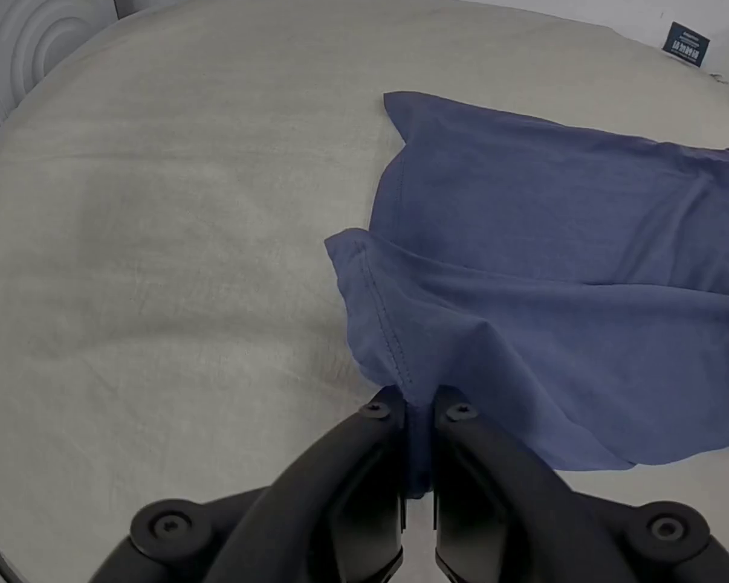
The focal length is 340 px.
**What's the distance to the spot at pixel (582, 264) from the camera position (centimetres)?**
Approximately 20.1 centimetres.

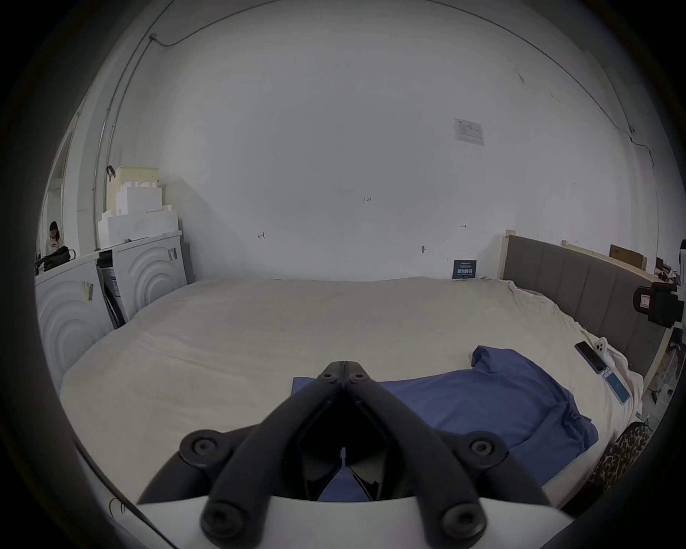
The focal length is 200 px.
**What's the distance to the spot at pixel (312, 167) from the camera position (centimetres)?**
Approximately 104.8 centimetres.

